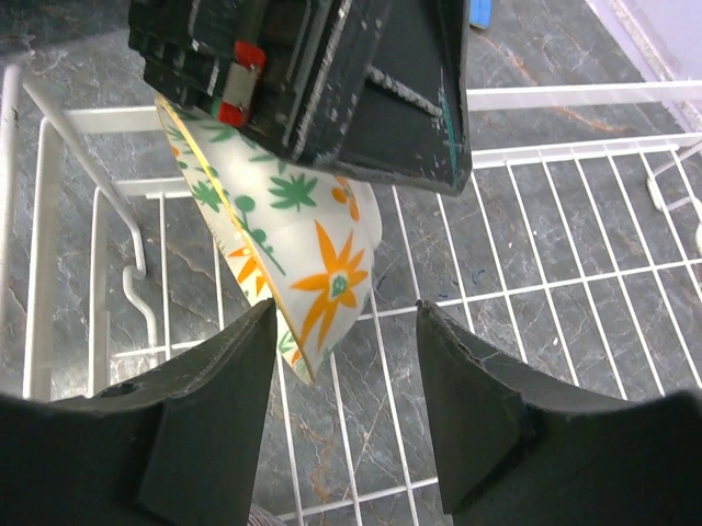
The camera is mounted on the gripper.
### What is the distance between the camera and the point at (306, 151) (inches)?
Roughly 4 inches.

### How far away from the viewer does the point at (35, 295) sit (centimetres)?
Depth: 14 centimetres.

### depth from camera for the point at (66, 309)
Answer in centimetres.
The camera is 24 centimetres from the point at (66, 309).

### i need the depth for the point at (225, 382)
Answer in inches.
About 3 inches.

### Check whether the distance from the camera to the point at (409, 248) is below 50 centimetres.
Yes.

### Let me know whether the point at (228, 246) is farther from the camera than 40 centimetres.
No.

